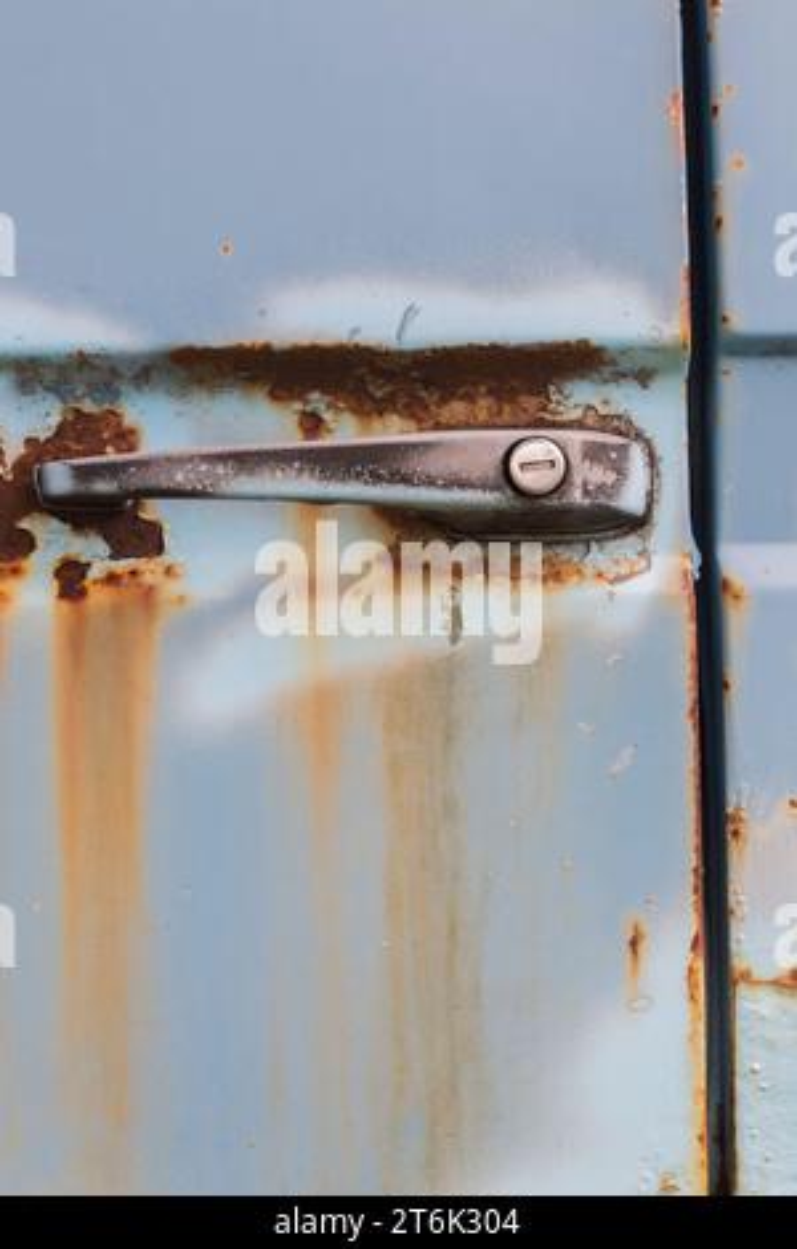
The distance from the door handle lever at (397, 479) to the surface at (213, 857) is 0.112 meters.
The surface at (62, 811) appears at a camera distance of 0.677 meters.
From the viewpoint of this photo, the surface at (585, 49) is 0.681 meters away.
